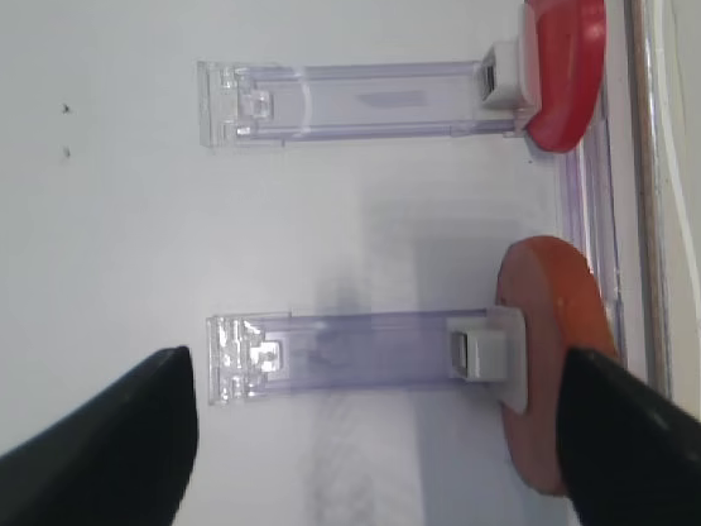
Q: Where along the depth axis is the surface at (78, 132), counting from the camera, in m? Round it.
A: 0.29 m
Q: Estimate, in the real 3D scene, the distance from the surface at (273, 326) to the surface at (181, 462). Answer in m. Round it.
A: 0.17 m
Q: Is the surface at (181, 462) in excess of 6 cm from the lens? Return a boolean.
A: true
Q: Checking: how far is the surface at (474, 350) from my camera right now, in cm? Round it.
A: 24 cm
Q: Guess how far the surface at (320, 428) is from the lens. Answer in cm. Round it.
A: 28 cm
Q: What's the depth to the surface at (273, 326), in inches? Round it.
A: 11 in
